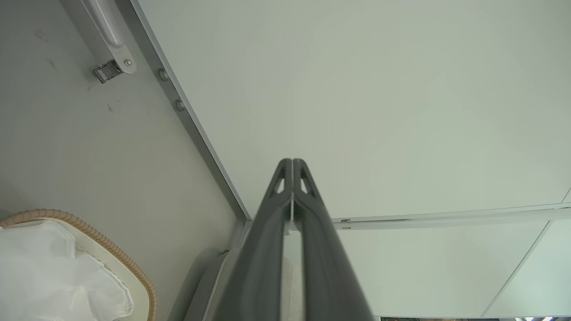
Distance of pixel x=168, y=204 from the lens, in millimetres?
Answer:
629 mm
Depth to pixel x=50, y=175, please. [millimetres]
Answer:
369 mm
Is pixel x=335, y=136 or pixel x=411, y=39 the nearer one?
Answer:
Pixel x=411, y=39
